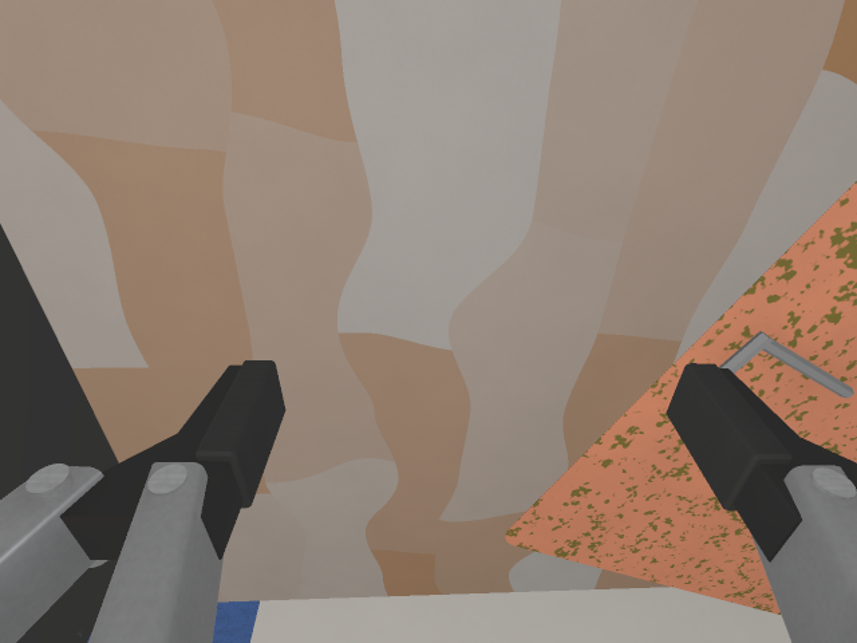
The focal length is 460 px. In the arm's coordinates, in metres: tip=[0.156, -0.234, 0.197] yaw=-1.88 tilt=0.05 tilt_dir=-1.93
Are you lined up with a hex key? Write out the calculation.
Hex key: pixel (788, 359)
Where the gripper would land: (440, 206)
Offset right in the image: about 0.159 m
Offset up in the image: about -0.070 m
Image right, in the arm's axes = (cos(yaw), sin(yaw)) = (cos(-1.88), sin(-1.88)) = (-0.304, -0.953)
Image up, in the arm's axes = (-sin(yaw), cos(yaw)) = (0.953, -0.304)
Move = offset right * image right + offset up * image up = 0.159 * (-0.304, -0.953) + (-0.070) * (0.953, -0.304) = (-0.115, -0.130) m
Target = tip + move = (0.156, -0.234) + (-0.115, -0.130) = (0.041, -0.364) m
Length of the move = sqrt((-0.115)^2 + (-0.130)^2) = 0.174 m
Lined up (within 0.02 m)? 0.174 >= 0.02, so no
